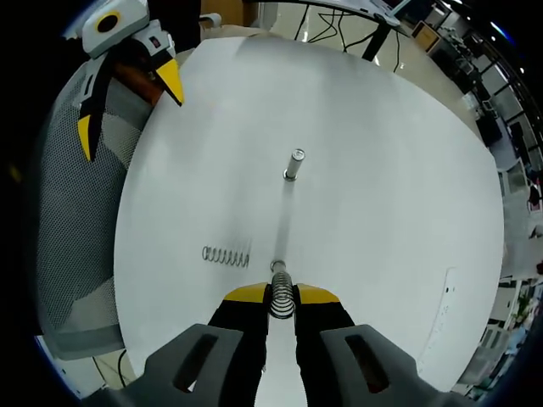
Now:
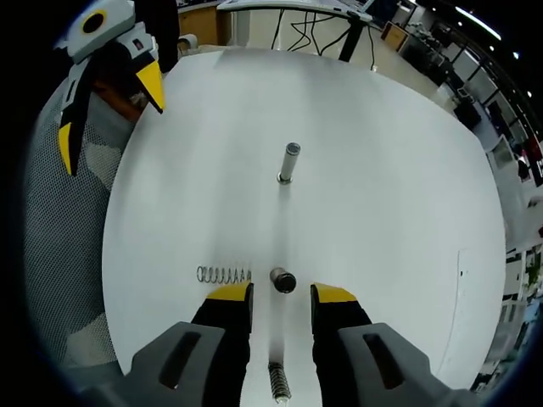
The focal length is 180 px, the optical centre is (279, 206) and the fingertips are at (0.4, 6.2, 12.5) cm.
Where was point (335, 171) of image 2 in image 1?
[339, 174]
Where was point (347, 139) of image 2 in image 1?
[356, 143]
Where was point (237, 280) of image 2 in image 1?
[236, 261]
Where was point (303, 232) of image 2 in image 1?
[302, 228]
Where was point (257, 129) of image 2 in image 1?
[270, 124]
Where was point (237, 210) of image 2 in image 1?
[243, 200]
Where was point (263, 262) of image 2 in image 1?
[263, 250]
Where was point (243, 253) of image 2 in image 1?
[245, 239]
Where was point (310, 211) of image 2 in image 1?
[310, 209]
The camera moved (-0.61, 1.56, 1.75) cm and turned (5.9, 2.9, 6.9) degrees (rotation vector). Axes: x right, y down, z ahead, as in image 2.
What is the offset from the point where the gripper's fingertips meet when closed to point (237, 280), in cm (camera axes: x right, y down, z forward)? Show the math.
In image 1: (236, 261)
Lens distortion: small
With the camera's turn undone = (236, 261) rotated by (-5.9, -2.9, -6.9) degrees = (233, 289)
Shift in y = 289 - 280 = 9 px, too small to triangulate
Depth by eye ≈ 16.2 cm
Right of the camera ≈ -4.1 cm
Down from the camera ≈ 7.2 cm
From the fingertips = (right, down, depth) - fingertips = (-4.1, 7.2, 16.2) - (0.4, 6.2, 12.5) = (-4.5, 1.0, 3.7) cm
Would the fingertips close on that exact spot? no
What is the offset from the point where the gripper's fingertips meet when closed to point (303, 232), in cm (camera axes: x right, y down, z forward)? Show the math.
In image 1: (302, 228)
Lens distortion: small
With the camera's turn undone = (302, 228) rotated by (-5.9, -2.9, -6.9) degrees = (297, 244)
Shift in y = 244 - 232 = 12 px
Pixels from centre = 244 - 206 = 38 px
Depth = (focal length × move down - pixels from centre × move ahead) / shift = (180 × 1.56 - 38 × 1.75) / 12 = (280.8 - 66.5) / 12 = 214.3 / 12 = 17.9 cm
Right of the camera = (x - centre x) × depth / focal length = (303 - 279) × 17.9 / 180 = 2.4 cm
Down from the camera = (y - centre y) × depth / focal length = (232 - 206) × 17.9 / 180 = 2.6 cm
From the fingertips = (right, down, depth) - fingertips = (2.4, 2.6, 17.9) - (0.4, 6.2, 12.5) = (2.0, -3.6, 5.4) cm
Would the fingertips close on that exact spot? no
